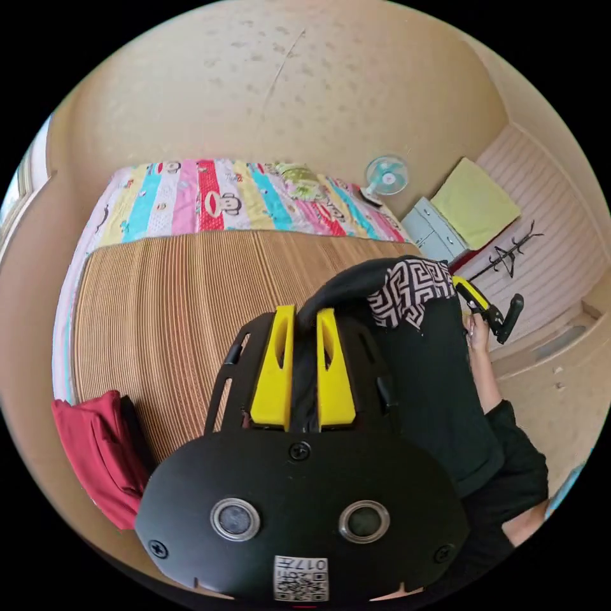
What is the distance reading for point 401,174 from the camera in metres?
1.048

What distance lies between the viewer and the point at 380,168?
104.0cm

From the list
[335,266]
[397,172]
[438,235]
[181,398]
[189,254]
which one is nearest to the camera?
[181,398]

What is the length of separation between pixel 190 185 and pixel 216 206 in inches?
9.73

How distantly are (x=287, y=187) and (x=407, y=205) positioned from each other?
164.8 cm

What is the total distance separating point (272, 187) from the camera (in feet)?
2.804

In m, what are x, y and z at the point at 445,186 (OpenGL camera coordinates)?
(1.637, 1.502, -1.454)

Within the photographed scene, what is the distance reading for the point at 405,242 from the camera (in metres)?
1.149

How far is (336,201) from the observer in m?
1.057

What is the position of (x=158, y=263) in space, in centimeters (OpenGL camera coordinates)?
(-45.3, 14.8, -42.0)

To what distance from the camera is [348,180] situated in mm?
1320

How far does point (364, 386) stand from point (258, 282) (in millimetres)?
511

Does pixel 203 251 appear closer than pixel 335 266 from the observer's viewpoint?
Yes

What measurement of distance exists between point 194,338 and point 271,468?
1.443 feet

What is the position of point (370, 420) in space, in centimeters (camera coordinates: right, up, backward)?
(2.4, -4.2, -6.0)

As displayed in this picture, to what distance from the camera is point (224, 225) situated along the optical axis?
1.913 feet

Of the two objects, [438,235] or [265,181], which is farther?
[438,235]

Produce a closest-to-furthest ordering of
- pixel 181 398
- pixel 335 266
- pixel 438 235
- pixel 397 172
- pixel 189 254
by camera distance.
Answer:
pixel 181 398, pixel 189 254, pixel 335 266, pixel 397 172, pixel 438 235

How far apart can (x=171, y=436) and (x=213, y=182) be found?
1019mm

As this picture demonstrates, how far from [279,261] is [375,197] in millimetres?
1302

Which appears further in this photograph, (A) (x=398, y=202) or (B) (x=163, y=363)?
(A) (x=398, y=202)

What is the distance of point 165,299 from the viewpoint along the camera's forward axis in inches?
15.31

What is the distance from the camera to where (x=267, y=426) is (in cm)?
6.0
